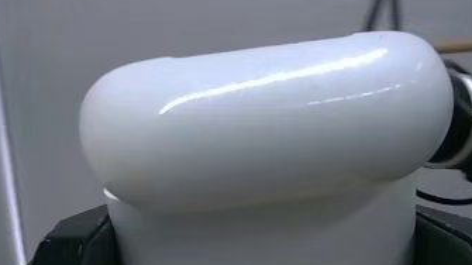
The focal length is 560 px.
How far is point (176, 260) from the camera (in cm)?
9.0
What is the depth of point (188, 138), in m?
0.072
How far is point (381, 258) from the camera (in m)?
0.090
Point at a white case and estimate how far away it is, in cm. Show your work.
Location: (265, 195)
Edge pixels: (108, 210), (416, 172)
Apparent size = sqrt((416 - 108)^2 + (210 - 172)^2) = 310 px
Actual size: about 4.8 cm
Depth = focal length * actual size / apparent size = 560 * 4.8 / 310 = 8.7 cm
